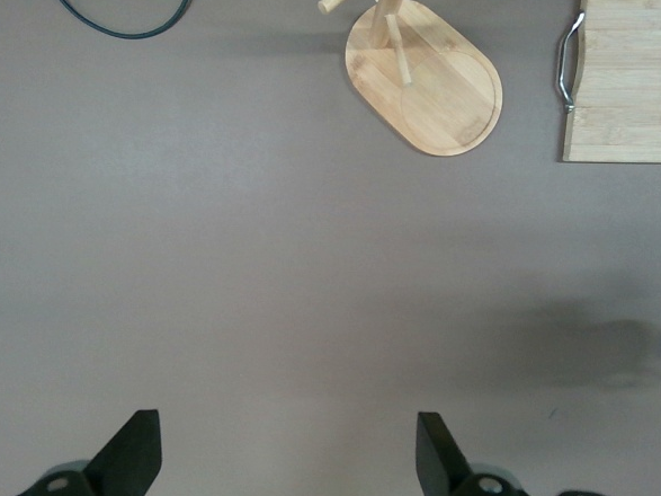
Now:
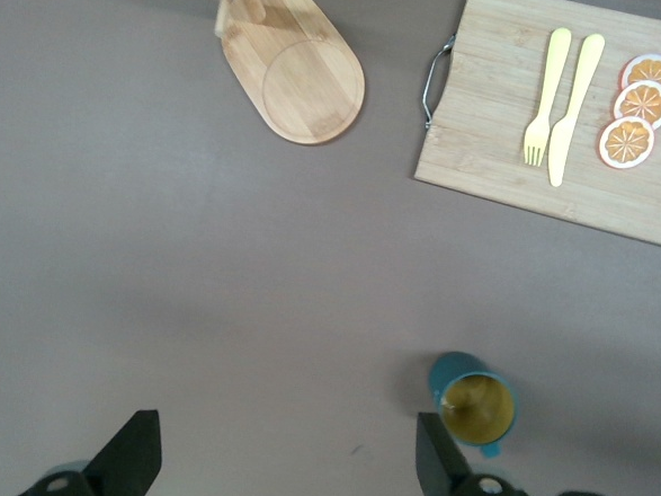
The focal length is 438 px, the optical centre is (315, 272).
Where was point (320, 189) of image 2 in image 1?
[475, 194]
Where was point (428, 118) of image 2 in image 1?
[567, 101]
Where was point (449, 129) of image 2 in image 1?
[593, 107]
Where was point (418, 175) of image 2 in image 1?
[570, 158]
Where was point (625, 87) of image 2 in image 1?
out of view
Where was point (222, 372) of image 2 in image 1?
[418, 381]
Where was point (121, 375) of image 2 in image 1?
[322, 410]
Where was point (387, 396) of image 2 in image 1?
[573, 360]
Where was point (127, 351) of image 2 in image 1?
[323, 387]
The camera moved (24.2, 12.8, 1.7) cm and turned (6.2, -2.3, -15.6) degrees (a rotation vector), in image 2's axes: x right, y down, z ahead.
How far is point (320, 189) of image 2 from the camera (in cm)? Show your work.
Same point in image 1: (475, 194)
Lens distortion: small
Without the rotation = (475, 194) rotated by (-6.2, 2.3, 15.6) degrees = (503, 289)
Disparity in x = 503 - 320 = 183 px
Pixels from centre = 503 - 315 = 188 px
Depth = (focal length * move right - pixels from centre * move ahead) / disparity = (438 * 24.2 - 188 * 1.7) / 183 = (10599.6 - 319.6) / 183 = 10280 / 183 = 56.2 cm
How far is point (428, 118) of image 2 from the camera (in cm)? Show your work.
Same point in image 1: (567, 101)
Lens distortion: small
Without the rotation = (567, 101) rotated by (-6.2, 2.3, 15.6) degrees = (614, 225)
Disparity in x = 614 - 428 = 186 px
Pixels from centre = 614 - 315 = 299 px
Depth = (focal length * move right - pixels from centre * move ahead) / disparity = (438 * 24.2 - 299 * 1.7) / 186 = (10599.6 - 508.3) / 186 = 10091.3 / 186 = 54.3 cm
